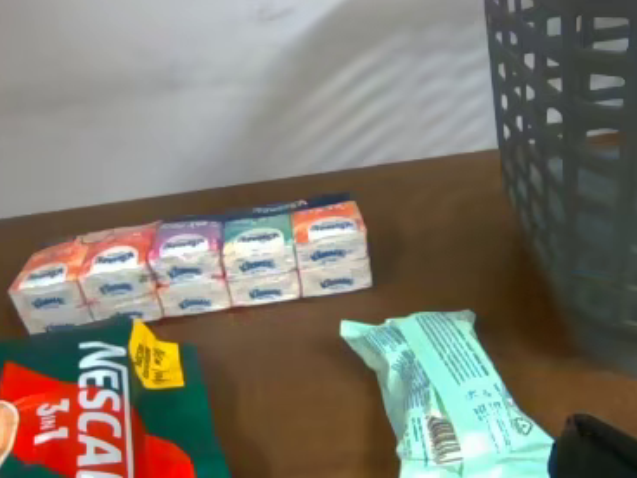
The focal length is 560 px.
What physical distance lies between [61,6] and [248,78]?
0.643 feet

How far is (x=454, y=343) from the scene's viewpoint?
311mm

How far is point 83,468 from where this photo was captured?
0.231m

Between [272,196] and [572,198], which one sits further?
[272,196]

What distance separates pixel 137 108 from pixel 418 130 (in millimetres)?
301

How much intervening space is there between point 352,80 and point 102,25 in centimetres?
25.7

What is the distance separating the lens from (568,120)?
0.262 meters

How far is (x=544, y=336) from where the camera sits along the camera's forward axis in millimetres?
357

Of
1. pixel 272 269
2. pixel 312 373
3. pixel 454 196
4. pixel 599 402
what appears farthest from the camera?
pixel 454 196

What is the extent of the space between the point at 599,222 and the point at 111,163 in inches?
20.26

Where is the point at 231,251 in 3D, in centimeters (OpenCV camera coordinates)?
(-6.3, 0.9, 40.0)

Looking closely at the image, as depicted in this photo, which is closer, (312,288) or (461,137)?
(312,288)

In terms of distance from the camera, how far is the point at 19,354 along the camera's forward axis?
30.2 cm

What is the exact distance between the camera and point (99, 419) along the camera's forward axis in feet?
0.848

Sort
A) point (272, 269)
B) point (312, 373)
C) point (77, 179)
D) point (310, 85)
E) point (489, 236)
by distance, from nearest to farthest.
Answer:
point (312, 373) < point (272, 269) < point (489, 236) < point (310, 85) < point (77, 179)

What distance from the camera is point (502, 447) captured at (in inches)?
10.38

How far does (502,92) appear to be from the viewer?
0.389m

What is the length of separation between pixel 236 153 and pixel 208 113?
0.053 metres

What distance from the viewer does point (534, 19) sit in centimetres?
28.5

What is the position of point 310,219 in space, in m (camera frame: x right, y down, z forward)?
(-0.007, -0.015, 0.420)

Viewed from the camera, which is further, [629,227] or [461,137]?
[461,137]

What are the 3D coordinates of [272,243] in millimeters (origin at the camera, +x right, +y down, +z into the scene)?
(-34, 3, 401)

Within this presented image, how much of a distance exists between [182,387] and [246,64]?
36.1cm
